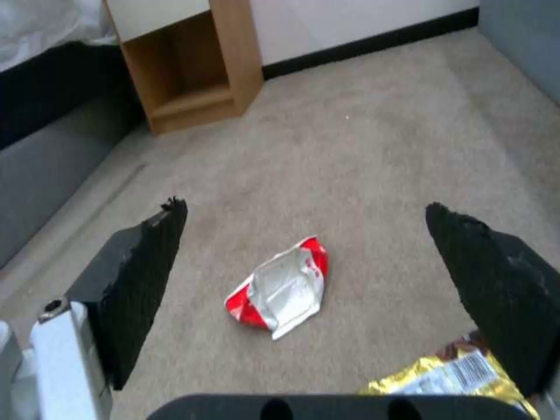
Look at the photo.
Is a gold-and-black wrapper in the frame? yes
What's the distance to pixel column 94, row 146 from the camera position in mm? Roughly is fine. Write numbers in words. one thousand seventy-three millimetres
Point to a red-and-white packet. column 280, row 289
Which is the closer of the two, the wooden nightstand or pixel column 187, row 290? pixel column 187, row 290
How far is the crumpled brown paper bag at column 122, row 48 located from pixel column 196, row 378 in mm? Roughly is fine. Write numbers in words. not in frame
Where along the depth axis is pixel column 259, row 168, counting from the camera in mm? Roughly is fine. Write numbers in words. seven hundred fifteen millimetres
